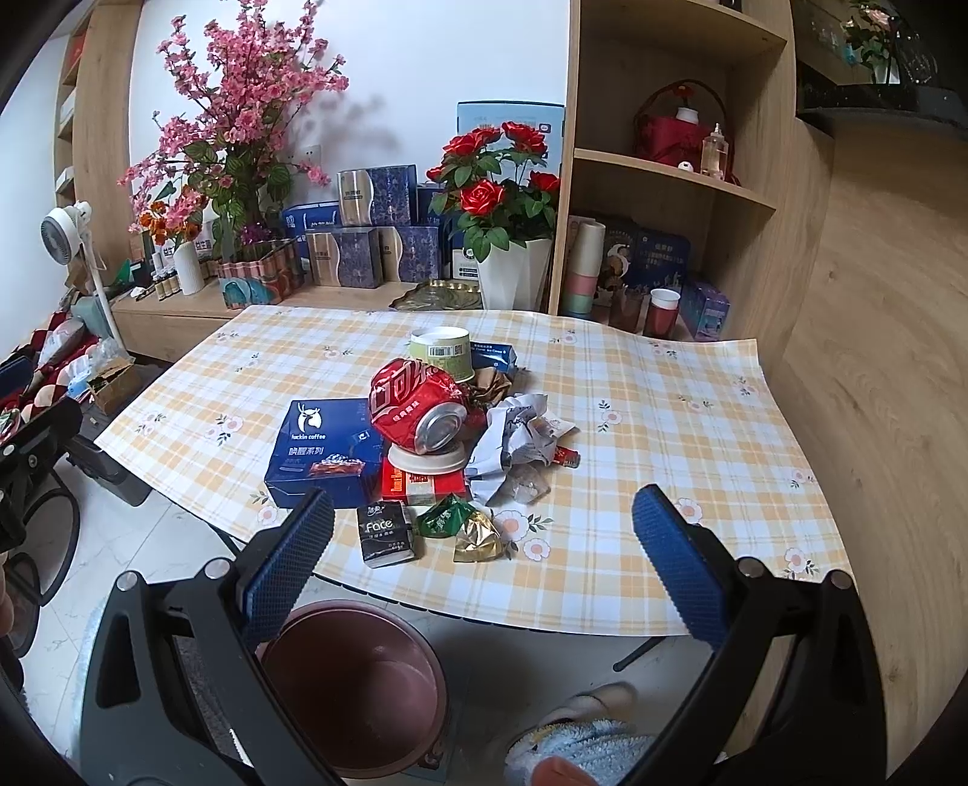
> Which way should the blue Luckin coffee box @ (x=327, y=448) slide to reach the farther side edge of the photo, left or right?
right
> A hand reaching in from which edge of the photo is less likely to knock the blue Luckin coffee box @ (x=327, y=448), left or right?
right
